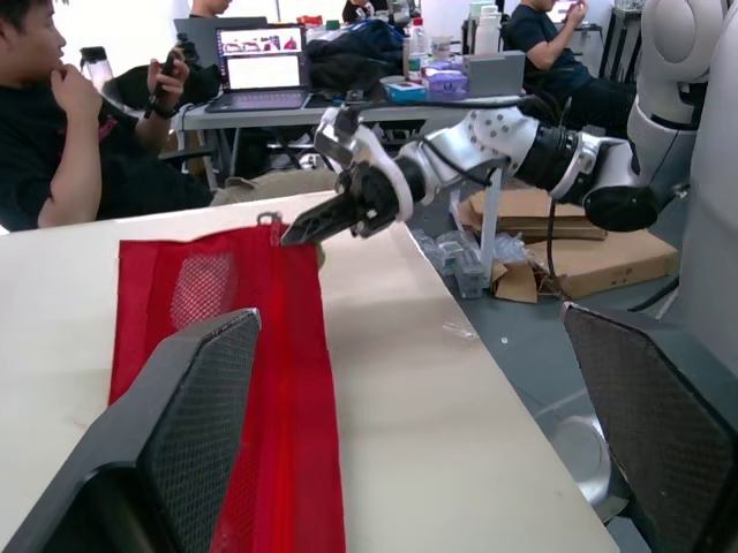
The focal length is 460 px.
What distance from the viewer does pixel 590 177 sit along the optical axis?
417mm

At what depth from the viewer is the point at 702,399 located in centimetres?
6.2

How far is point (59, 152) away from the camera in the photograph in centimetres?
89.3

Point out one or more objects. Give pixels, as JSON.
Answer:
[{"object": "table", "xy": [58, 300]}]

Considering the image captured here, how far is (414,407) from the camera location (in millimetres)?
350

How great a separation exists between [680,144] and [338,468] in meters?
0.353

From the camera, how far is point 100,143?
3.313 feet

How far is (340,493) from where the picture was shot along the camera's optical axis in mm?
282

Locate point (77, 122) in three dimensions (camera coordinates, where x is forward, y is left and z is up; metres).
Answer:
(0.863, 0.568, 0.301)

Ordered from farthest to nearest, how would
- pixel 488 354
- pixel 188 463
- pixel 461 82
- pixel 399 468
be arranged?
pixel 461 82
pixel 488 354
pixel 399 468
pixel 188 463

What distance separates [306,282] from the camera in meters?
0.374

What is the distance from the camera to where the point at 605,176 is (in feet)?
1.337

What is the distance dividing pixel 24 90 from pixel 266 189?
0.514 metres

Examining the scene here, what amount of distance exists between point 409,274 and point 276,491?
10.75 inches

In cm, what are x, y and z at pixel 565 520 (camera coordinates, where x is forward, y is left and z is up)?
(27.6, -12.0, -14.9)

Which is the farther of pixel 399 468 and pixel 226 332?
pixel 399 468

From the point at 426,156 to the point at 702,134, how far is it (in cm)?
20.9

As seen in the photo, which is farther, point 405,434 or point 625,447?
point 405,434
